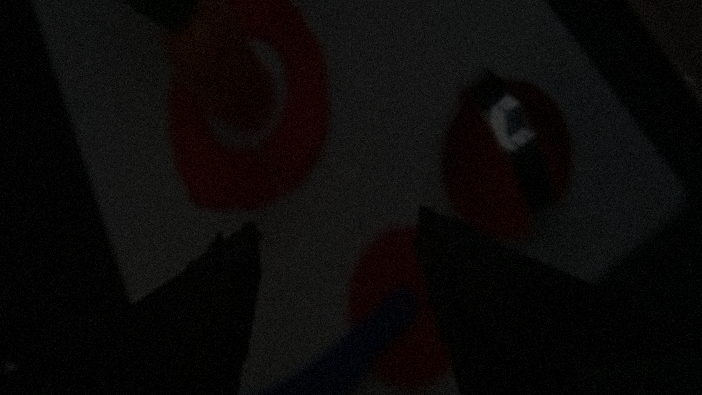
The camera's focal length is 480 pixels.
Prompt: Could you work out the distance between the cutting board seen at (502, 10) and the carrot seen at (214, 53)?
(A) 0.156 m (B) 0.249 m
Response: (A) 0.156 m

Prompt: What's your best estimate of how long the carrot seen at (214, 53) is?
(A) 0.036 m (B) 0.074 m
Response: (B) 0.074 m

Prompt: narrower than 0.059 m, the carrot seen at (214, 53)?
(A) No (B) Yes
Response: (B) Yes

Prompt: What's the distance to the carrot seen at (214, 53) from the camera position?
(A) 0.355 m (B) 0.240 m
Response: (B) 0.240 m

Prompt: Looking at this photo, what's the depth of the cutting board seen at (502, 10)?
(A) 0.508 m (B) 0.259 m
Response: (B) 0.259 m

